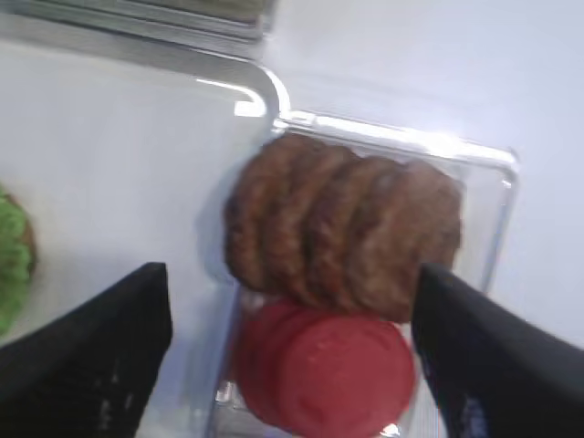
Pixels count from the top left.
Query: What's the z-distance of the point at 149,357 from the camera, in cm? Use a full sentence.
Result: The point at 149,357 appears at a camera distance of 11 centimetres.
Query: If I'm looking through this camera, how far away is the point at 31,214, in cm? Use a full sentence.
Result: Measured from the camera, the point at 31,214 is 29 centimetres away.
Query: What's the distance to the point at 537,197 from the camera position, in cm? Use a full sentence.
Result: The point at 537,197 lies at roughly 29 centimetres from the camera.
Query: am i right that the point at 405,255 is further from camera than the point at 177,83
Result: No.
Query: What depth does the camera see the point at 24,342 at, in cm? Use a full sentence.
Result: The z-distance from the camera to the point at 24,342 is 8 centimetres.
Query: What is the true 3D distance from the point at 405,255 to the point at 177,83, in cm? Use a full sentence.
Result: The vector from the point at 405,255 to the point at 177,83 has a length of 18 centimetres.
